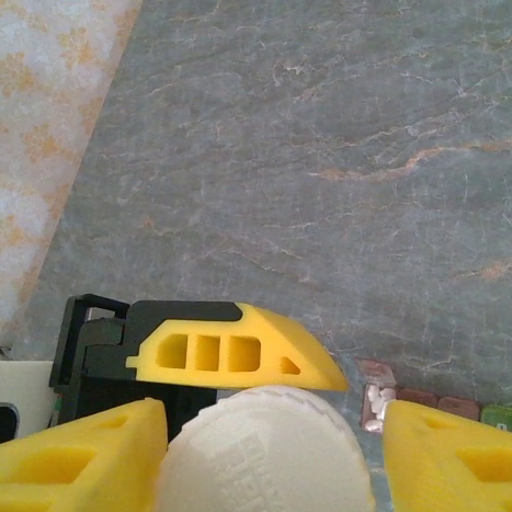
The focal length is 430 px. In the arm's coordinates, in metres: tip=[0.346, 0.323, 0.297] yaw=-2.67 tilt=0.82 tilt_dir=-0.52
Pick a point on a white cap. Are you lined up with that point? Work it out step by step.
White cap: at (268, 455)
Spot straight below the gripper: (275, 420)
Offset right in the picture ≈ 0.006 m
Offset up in the picture ≈ -0.004 m
Picture right, in the arm's axes = (cos(yaw), sin(yaw)) = (cos(-2.67), sin(-2.67)) = (-0.891, -0.454)
Picture up, in the arm's axes = (-sin(yaw), cos(yaw)) = (0.454, -0.891)
Move = offset right × picture right + offset up × picture up = 0.006 × (-0.891, -0.454) + (-0.004) × (0.454, -0.891) = (-0.007, 0.001) m
Goal = tip + move = (0.346, 0.323) + (-0.007, 0.001) = (0.339, 0.324) m
Length of the move = √((-0.007)² + 0.001²) = 0.007 m
Lined up (within 0.02 m)? 0.007 < 0.02, so yes
